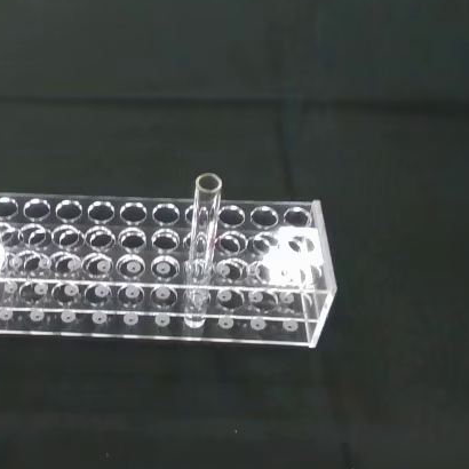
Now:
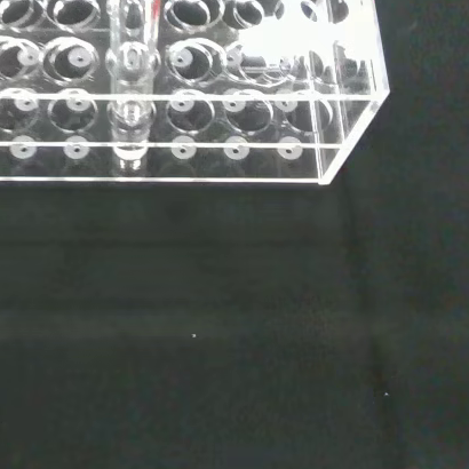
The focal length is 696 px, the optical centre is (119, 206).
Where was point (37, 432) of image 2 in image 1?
out of view
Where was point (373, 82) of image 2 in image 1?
[329, 283]
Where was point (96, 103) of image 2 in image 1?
[176, 291]
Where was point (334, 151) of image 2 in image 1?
[314, 324]
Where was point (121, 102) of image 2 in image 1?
[191, 291]
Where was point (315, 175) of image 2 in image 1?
[306, 341]
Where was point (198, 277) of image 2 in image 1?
[236, 398]
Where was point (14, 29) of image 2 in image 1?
[135, 250]
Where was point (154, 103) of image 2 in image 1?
[210, 292]
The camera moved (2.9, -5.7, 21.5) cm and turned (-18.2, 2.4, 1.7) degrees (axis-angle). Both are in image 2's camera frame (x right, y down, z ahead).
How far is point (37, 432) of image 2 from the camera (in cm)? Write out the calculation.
In image 1: out of view, so can't triangulate
Estimated depth ≈ 26.4 cm
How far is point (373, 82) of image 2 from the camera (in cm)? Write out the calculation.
In image 1: (329, 283)
Lens distortion: small
With the camera's turn undone = (329, 283) rotated by (18.2, -2.4, -1.7) degrees = (300, 54)
Disparity in x = 300 − 373 = -73 px
Pixels from centre = 300 − 119 = 181 px
Depth = (focal length × move right − pixels from centre × move ahead) / disparity = (696 × 2.9 − 181 × 21.5) / (-73) = (2018.4 − 3891.5) / (-73) = -1873.1 / (-73) = 25.7 cm
